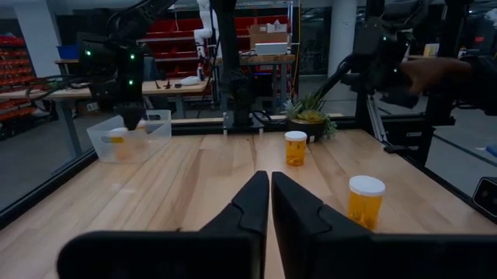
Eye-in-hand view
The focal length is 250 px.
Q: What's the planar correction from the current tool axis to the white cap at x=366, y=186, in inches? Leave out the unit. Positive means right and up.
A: (5.7, -4.6)
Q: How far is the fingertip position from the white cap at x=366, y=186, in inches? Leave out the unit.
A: 10.8
